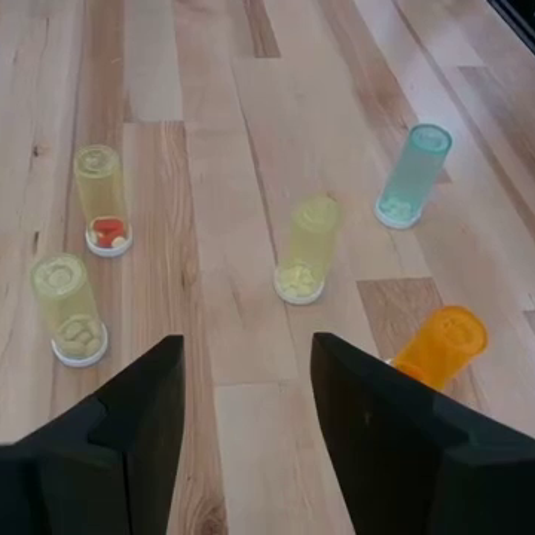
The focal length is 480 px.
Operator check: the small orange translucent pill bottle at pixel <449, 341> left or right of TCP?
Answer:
Right.
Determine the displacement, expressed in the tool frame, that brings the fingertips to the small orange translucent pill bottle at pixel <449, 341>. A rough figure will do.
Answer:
It's 0.08 metres right, 0.03 metres down and 0.07 metres forward in the gripper's frame.
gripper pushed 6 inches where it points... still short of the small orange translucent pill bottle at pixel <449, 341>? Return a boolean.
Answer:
false
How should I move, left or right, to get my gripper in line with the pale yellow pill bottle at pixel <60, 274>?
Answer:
The answer is left.
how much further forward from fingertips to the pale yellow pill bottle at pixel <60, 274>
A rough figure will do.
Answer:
Still 0.09 metres.
